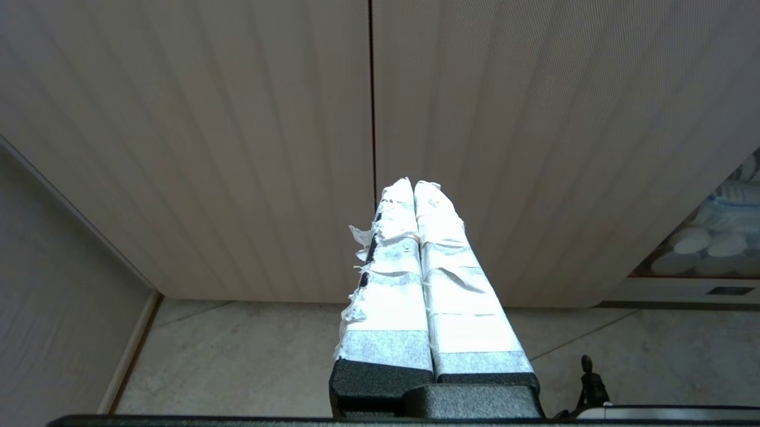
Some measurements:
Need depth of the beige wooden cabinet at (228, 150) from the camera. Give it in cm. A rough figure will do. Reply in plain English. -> It's about 42 cm away.
